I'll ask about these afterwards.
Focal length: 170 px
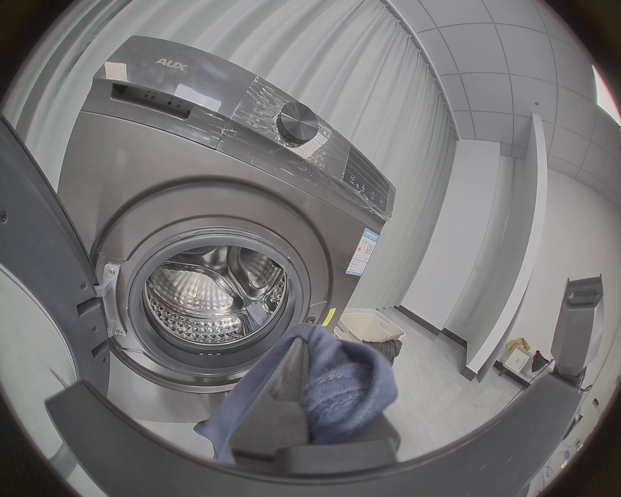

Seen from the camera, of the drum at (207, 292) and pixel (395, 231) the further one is pixel (395, 231).
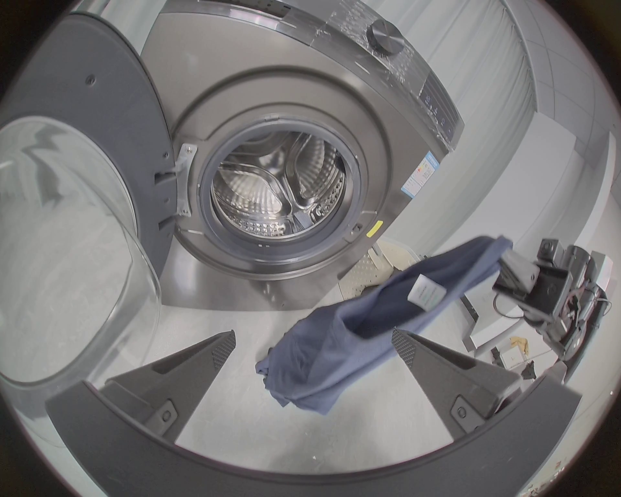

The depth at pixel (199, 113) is 17 centimetres.
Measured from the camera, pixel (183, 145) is 19 centimetres away.
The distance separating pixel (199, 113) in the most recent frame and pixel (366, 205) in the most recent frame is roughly 36 centimetres.
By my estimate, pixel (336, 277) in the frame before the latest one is 36 centimetres from the camera.
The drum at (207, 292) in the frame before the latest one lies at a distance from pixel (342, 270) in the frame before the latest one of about 45 centimetres.
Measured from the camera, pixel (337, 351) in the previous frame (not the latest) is 7 centimetres away.
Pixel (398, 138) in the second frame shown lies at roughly 26 centimetres from the camera.
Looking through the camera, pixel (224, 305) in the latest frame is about 50 centimetres away.
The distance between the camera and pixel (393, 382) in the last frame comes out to 62 centimetres.
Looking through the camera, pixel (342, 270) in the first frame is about 36 centimetres away.
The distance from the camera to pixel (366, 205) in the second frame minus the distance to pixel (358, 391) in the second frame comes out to -16 centimetres.
